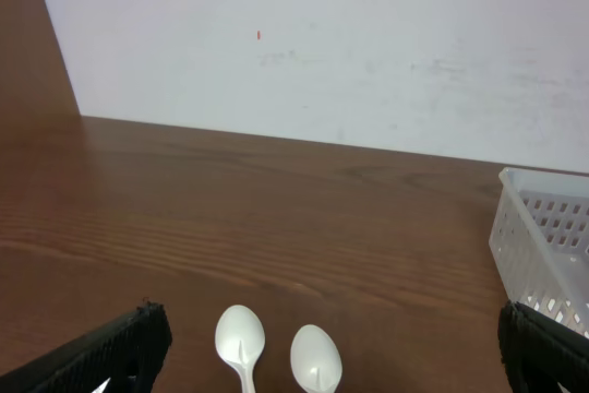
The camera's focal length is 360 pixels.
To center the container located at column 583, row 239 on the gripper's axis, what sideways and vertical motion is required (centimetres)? Right by 28.5 cm; down by 14.4 cm.
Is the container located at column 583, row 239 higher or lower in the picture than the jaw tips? Higher.
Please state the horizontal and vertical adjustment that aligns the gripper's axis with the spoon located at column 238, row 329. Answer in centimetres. Left by 7.4 cm; down by 15.0 cm.
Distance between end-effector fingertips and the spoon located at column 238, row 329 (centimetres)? About 21.8 cm.
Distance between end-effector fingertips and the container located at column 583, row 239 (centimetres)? About 41.5 cm.
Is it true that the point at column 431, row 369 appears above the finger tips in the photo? No.
